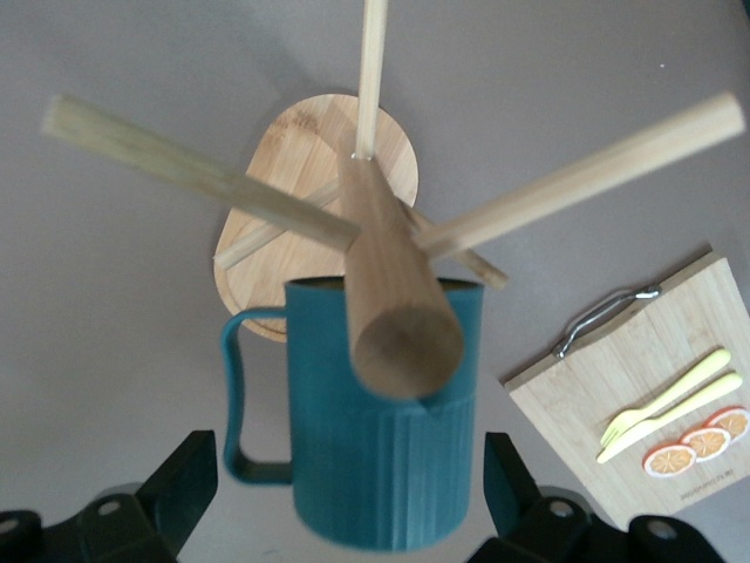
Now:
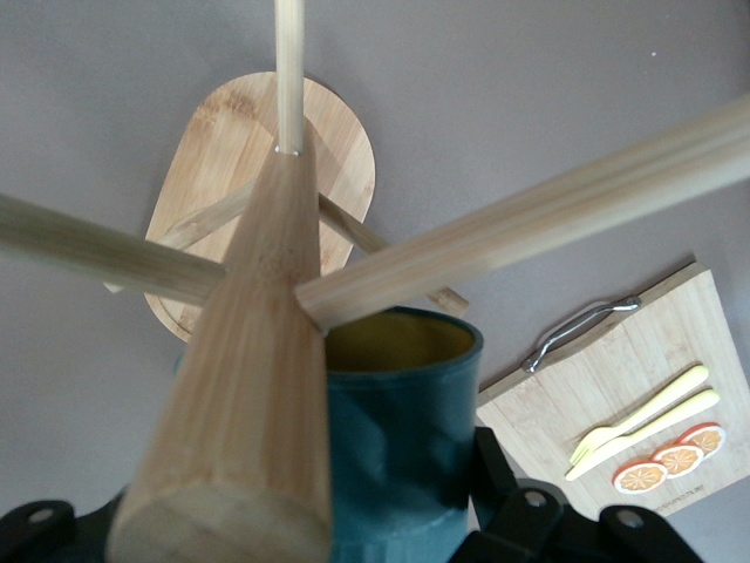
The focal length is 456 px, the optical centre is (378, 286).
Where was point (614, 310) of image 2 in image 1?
[637, 297]
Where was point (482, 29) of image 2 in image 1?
[509, 52]
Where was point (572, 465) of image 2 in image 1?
[603, 447]
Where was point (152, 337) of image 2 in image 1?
[223, 328]
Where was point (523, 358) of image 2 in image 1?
[553, 344]
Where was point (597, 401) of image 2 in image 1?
[624, 385]
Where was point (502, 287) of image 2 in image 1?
[531, 278]
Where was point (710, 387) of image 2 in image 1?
[733, 370]
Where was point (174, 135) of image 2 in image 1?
[247, 151]
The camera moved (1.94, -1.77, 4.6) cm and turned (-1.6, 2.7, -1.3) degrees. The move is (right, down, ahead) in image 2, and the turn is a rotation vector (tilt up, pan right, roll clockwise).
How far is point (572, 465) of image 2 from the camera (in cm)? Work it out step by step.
Same point in image 1: (603, 447)
Lens distortion: small
Corrected for the turn = (603, 447) rotated by (1.6, -2.7, 1.3) degrees = (571, 434)
Parallax in y = 434 - 465 = -31 px
Pixels from centre = 434 - 286 = 148 px
Depth = (focal length * move down - pixels from centre * move ahead) / parallax = (456 * (-1.77) - 148 * 4.6) / (-31) = (-807.12 - 680.8) / (-31) = -1487.92 / (-31) = 48.0 cm
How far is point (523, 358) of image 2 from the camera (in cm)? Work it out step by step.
Same point in image 1: (553, 344)
Lens distortion: small
Corrected for the turn = (553, 344) rotated by (1.6, -2.7, 1.3) degrees = (527, 334)
Parallax in y = 334 - 358 = -24 px
Pixels from centre = 334 - 286 = 48 px
Depth = (focal length * move down - pixels from centre * move ahead) / parallax = (456 * (-1.77) - 48 * 4.6) / (-24) = (-807.12 - 220.8) / (-24) = -1027.92 / (-24) = 42.8 cm
